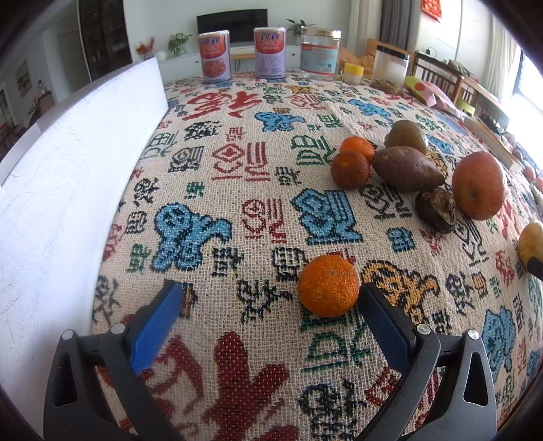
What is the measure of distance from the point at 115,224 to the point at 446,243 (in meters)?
0.277

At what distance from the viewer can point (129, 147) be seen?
0.567ft

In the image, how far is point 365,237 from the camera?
13.3 cm

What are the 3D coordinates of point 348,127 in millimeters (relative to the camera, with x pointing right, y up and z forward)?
(97, 118, 223)

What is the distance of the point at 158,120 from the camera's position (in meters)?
0.244

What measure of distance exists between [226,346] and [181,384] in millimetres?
35

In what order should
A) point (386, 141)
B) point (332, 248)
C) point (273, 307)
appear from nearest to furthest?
point (273, 307) < point (332, 248) < point (386, 141)

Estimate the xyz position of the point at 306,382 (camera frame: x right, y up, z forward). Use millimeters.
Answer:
(19, -80, 82)

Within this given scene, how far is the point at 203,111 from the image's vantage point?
10.33 inches

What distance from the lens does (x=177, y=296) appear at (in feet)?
0.321

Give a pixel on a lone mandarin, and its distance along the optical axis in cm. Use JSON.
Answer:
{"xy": [328, 286], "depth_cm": 9.4}

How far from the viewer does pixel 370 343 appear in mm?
92

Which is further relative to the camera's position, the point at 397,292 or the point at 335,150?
the point at 335,150

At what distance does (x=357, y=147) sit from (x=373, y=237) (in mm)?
80

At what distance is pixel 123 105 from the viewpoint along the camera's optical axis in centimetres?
15.2

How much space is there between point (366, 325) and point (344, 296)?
0.095ft

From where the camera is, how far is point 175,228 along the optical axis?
139mm

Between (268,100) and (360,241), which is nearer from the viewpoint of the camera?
(360,241)
